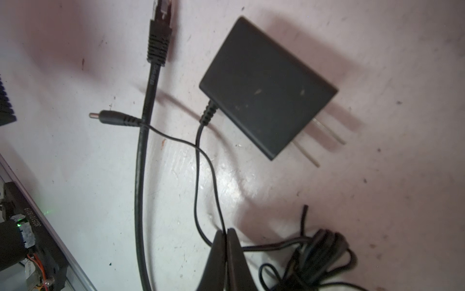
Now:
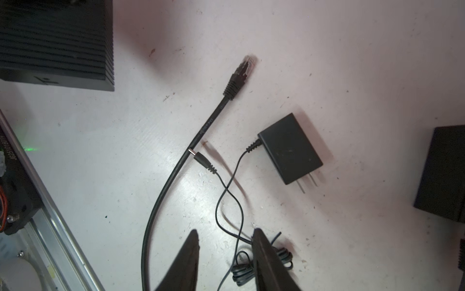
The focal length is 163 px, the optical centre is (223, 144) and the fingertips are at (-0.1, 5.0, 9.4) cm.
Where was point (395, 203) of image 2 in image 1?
out of view
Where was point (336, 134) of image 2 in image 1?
[359, 16]
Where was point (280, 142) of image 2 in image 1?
[236, 84]
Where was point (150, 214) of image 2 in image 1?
[137, 255]
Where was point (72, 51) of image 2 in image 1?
out of view
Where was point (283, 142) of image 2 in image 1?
[241, 81]
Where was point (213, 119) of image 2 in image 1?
[150, 101]
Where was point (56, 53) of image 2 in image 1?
out of view
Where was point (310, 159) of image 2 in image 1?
[304, 91]
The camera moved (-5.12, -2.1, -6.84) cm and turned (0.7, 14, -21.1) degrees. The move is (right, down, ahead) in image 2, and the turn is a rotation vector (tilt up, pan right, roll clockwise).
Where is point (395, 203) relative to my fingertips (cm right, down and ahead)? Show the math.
In image 1: out of view, so can't triangulate
Depth ≈ 14.3 cm
Right of the camera ≈ 15.1 cm
Down from the camera ≈ 4.8 cm
From the fingertips = (right, down, depth) - fingertips = (15.1, 4.8, 14.3) - (-0.1, 5.0, 9.4) = (15.2, -0.2, 4.9) cm
Between the fingers? no
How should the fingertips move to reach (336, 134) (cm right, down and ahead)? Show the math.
In image 1: (359, 16)
Lens distortion: small
Corrected for the turn = (359, 16) rotated by (-0.7, -14, 21.1) degrees = (330, 81)
Shift in y = 81 - 134 = -53 px
Pixels from centre = 81 - 144 = -63 px
Depth = (focal length · move down - pixels from centre · move ahead) / shift = (163 · (-2.1) - (-63) · (-6.84)) / (-53) = (-342.3 - 430.92) / (-53) = -773.22 / (-53) = 14.6 cm
Right of the camera = (x - centre x) · depth / focal length = (336 - 223) · 14.6 / 163 = 10.1 cm
Down from the camera = (y - centre y) · depth / focal length = (134 - 144) · 14.6 / 163 = -0.9 cm
From the fingertips = (right, down, depth) - fingertips = (10.1, -0.9, 14.6) - (-0.1, 5.0, 9.4) = (10.2, -5.9, 5.2) cm
Between the fingers? no
